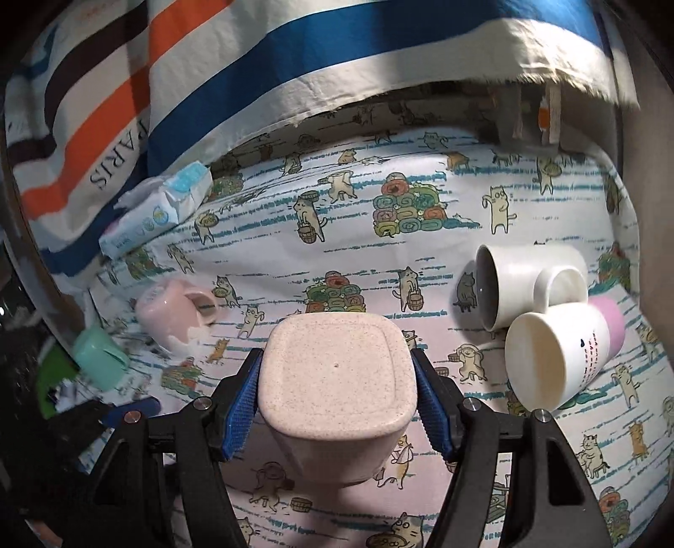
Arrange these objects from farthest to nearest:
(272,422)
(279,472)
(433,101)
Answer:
(433,101), (279,472), (272,422)

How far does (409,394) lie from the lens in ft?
0.301

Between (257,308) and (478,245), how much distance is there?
0.284 metres

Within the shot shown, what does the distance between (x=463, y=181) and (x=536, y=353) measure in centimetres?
16.6

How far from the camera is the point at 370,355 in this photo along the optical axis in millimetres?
108

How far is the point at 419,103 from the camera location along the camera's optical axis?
0.965ft

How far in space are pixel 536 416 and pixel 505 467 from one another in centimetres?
11.8

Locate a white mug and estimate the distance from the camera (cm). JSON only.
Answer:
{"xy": [522, 283], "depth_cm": 17.4}

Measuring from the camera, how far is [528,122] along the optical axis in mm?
159

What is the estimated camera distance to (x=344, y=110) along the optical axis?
1.031ft

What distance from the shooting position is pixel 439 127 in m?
0.278

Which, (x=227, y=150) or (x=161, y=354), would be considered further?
(x=161, y=354)

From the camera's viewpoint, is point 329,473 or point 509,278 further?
point 509,278

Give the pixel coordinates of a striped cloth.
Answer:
[253,63]

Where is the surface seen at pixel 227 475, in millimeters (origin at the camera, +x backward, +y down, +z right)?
(-165, 167, -95)

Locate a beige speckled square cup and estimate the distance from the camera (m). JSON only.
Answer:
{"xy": [337, 380], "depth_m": 0.098}

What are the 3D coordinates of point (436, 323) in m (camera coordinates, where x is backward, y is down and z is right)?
(-0.253, 0.040, 0.103)

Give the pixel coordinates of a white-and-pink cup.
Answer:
(560,354)

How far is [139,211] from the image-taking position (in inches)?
10.31

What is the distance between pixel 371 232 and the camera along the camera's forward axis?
0.255 metres

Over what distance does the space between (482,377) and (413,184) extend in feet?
0.611
